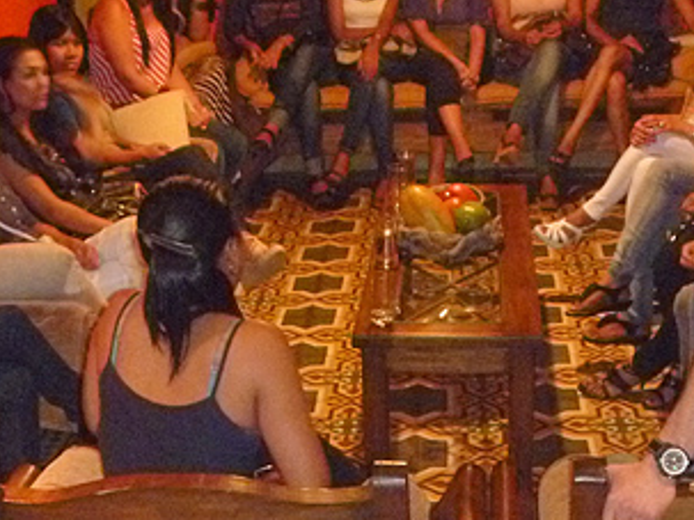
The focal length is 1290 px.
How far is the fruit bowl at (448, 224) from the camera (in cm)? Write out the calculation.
Endpoints: (396, 227), (501, 227)
True size ≈ 30.9 cm
Apparent size = 501 - 396 = 105 px
Depth = focal length · true size / apparent size = 1290 · 30.9 / 105 = 379.6 cm
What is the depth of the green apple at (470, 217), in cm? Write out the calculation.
Endpoints: (454, 224), (489, 209)
True size ≈ 11.3 cm
Apparent size = √((489 - 454)² + (224 - 209)²) = 38 px
Depth = focal length · true size / apparent size = 1290 · 11.3 / 38 = 383.6 cm
